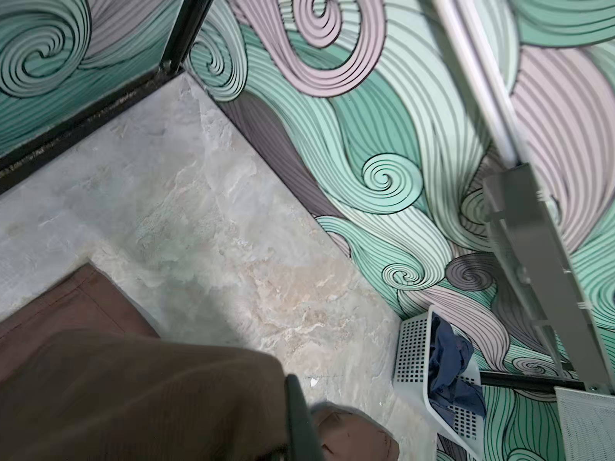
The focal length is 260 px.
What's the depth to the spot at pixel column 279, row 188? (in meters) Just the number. 0.597
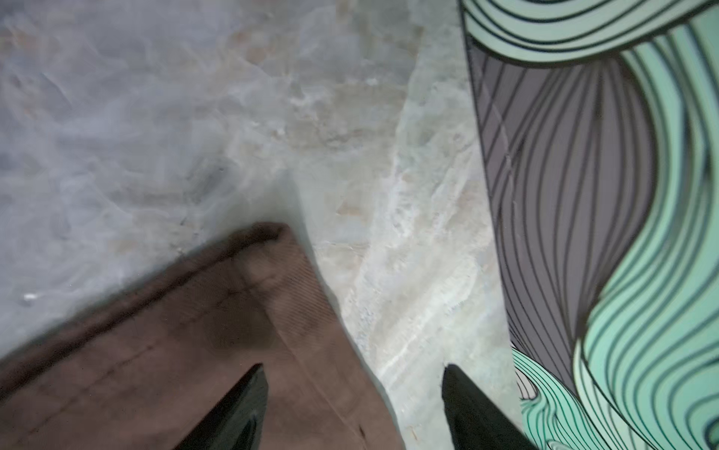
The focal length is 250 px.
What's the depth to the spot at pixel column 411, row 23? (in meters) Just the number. 0.112
